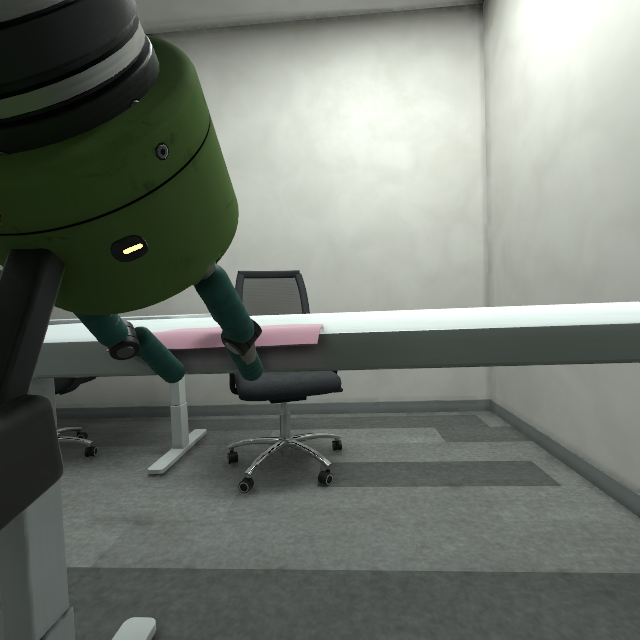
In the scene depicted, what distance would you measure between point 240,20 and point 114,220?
3.160 metres

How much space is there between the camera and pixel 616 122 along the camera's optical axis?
4.231 ft

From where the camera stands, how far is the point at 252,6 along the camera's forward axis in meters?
2.355

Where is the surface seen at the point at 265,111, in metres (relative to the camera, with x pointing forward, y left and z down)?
(2.521, 0.383, -1.463)

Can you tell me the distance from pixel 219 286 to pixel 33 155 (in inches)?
2.71

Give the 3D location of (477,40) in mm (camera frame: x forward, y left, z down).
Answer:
(2410, -1057, -1876)

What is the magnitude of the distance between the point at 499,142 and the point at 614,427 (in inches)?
68.55

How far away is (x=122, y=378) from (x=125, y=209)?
9.753 ft

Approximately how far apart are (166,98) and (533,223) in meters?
2.162

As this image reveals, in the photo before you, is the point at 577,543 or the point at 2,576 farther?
the point at 577,543

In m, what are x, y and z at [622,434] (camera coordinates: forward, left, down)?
(1.314, -1.107, 0.419)

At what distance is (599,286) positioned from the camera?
1.404 metres

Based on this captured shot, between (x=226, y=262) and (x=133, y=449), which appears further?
(x=226, y=262)

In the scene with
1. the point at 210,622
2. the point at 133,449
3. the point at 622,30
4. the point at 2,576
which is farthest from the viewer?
the point at 133,449

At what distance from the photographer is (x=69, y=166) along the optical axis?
0.081m

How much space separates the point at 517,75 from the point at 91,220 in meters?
2.573

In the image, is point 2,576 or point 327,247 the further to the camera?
point 327,247

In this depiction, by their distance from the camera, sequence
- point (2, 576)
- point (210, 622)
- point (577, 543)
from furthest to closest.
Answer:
point (577, 543) → point (210, 622) → point (2, 576)

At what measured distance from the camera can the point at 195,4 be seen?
7.622 feet

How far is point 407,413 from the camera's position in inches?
98.59

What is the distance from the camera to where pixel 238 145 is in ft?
8.341

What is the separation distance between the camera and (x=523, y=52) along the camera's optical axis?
190.7cm

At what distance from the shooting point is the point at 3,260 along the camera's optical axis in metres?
0.102
